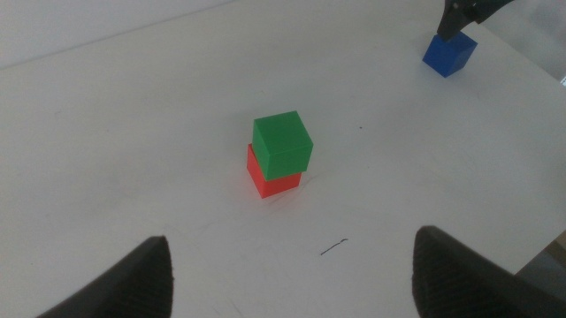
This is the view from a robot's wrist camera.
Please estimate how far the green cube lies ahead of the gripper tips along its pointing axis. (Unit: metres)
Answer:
0.30 meters
